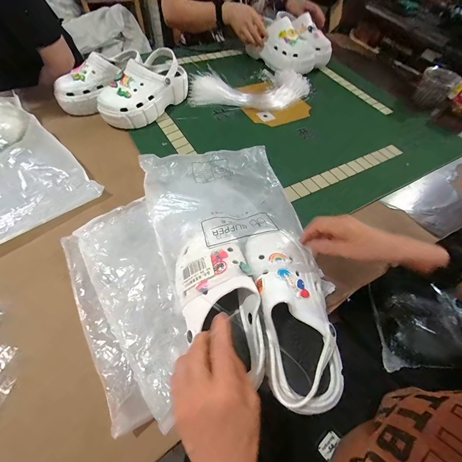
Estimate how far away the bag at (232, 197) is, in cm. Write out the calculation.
Edge pixels: (151, 221), (278, 179)
Actual size ≈ 23.9 cm
Size in pixels = √((278 - 151)² + (221 - 179)²) = 134 px
Focal length ≈ 240 px
Distance = focal length · actual size / size in pixels = 240 · 23.9 / 134 = 42.8 cm
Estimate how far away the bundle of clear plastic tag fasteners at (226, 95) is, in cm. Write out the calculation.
Edge pixels: (189, 91), (310, 90)
Actual size ≈ 36.9 cm
Size in pixels = √((310 - 189)² + (91 - 90)²) = 121 px
Distance = focal length · actual size / size in pixels = 240 · 36.9 / 121 = 73.2 cm
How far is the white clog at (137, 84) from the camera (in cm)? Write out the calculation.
Edge pixels: (102, 118), (178, 64)
Actual size ≈ 24.4 cm
Size in pixels = √((178 - 102)² + (118 - 64)²) = 93 px
Distance = focal length · actual size / size in pixels = 240 · 24.4 / 93 = 63.0 cm
